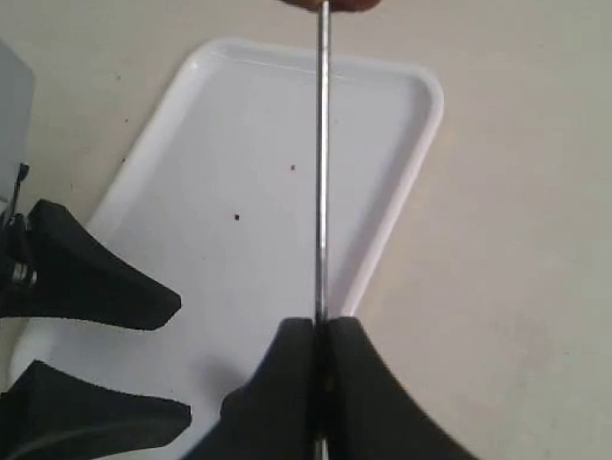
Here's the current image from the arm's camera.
Is it pixel (81, 78) or pixel (368, 117) that's farther from the camera? Answer in a sentence. Depth comparison of pixel (81, 78) and pixel (368, 117): the farther is pixel (81, 78).
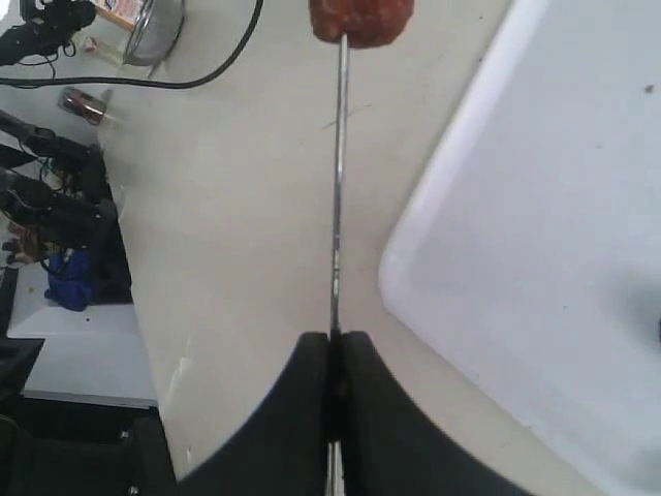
Is it pixel (80, 238) or pixel (80, 195) that's farther from the camera? Answer in a sentence. Depth comparison of pixel (80, 238) and pixel (80, 195): the farther is pixel (80, 195).
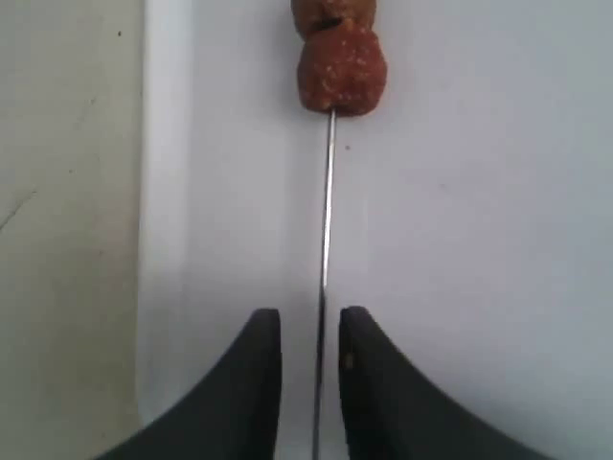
Is it pixel (213, 353) or pixel (595, 166) that's farther from the camera? Answer in a sentence. Depth comparison of pixel (213, 353) and pixel (595, 166): the farther is pixel (213, 353).
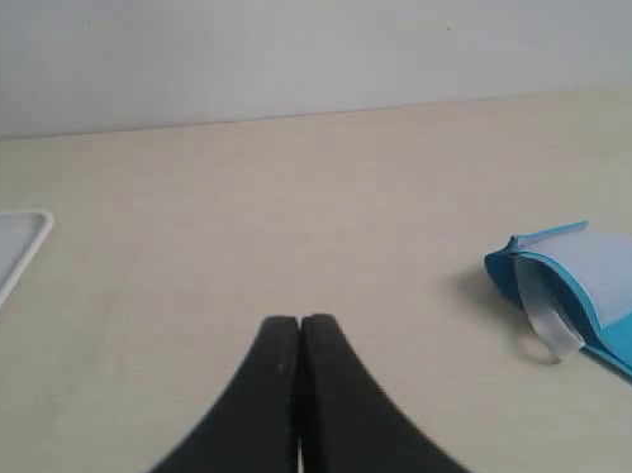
Is it pixel (180, 417) or pixel (210, 95) that's farther from the camera? Answer in a sentence. Depth comparison of pixel (180, 417) and pixel (210, 95): the farther is pixel (210, 95).
